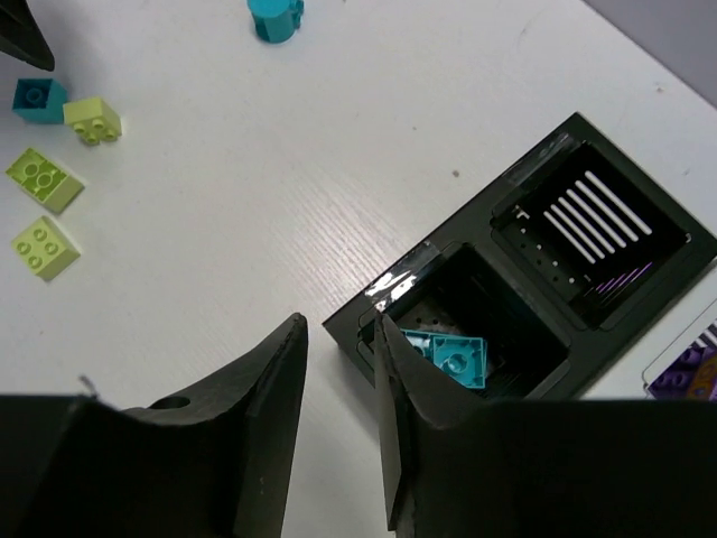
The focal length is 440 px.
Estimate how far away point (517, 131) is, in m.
0.386
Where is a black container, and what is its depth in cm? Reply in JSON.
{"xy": [571, 252], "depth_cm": 32.5}
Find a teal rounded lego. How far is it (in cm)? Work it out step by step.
Location: (272, 22)
Edges: (254, 21), (300, 21)
Span in pixels = 300 - 254 = 46 px
True span: about 4.4 cm
Distance = focal length * true span / span in pixels = 440 * 4.4 / 46 = 42.1 cm
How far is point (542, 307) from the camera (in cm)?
22.2
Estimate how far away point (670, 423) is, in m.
0.033
